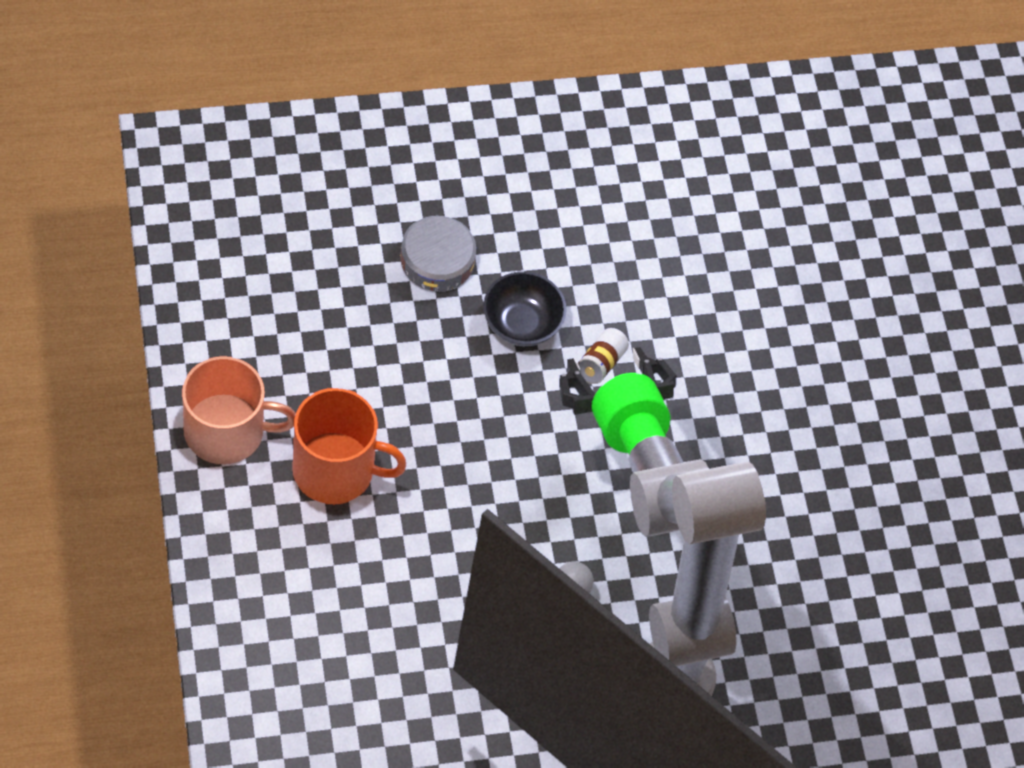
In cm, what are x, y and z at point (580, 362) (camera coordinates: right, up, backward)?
(7.3, 2.3, -284.8)

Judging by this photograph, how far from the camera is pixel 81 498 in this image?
3.691m

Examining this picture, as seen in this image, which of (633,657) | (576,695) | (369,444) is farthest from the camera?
(369,444)

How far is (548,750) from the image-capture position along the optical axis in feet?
8.756

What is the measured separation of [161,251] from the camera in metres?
3.034

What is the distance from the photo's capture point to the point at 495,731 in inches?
109.94

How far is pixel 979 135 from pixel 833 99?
0.592ft

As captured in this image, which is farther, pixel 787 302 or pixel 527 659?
pixel 787 302

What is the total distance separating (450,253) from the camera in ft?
9.929

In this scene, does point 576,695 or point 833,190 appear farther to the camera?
point 833,190

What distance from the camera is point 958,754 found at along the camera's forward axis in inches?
111.32

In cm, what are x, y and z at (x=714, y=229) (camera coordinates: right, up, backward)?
(23.6, 18.0, -311.6)

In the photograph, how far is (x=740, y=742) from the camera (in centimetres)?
232.8

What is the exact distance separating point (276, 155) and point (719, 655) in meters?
0.835

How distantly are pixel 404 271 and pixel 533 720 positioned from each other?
626mm

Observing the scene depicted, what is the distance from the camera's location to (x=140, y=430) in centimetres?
374.9

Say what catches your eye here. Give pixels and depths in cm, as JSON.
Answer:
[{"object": "can", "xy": [438, 253], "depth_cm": 302.5}]

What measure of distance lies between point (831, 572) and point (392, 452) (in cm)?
50.0
